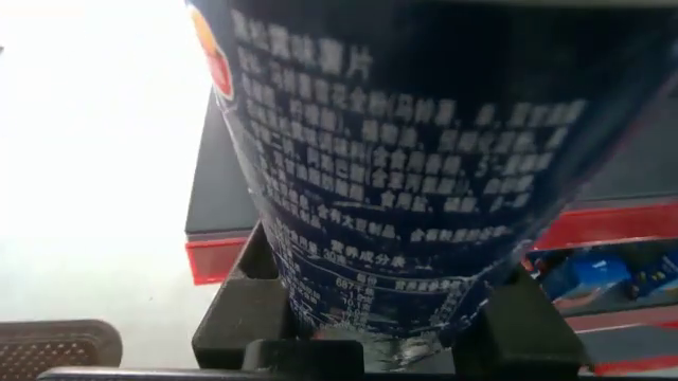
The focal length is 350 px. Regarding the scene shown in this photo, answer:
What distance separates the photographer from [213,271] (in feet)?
0.95

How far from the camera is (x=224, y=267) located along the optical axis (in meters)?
0.28
